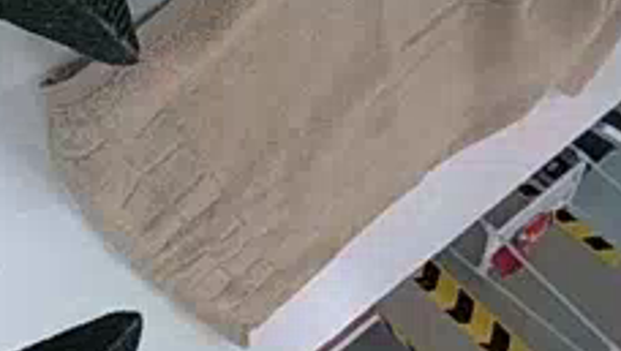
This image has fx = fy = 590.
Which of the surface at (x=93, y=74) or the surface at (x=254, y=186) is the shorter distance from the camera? the surface at (x=93, y=74)
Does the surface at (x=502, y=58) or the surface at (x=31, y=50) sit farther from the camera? the surface at (x=502, y=58)
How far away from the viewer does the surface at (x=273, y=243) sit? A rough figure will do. approximately 0.45 m
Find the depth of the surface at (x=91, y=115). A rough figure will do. approximately 0.28 m
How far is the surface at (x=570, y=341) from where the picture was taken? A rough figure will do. approximately 2.15 m
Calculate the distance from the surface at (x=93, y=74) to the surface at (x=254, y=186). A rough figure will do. approximately 0.15 m
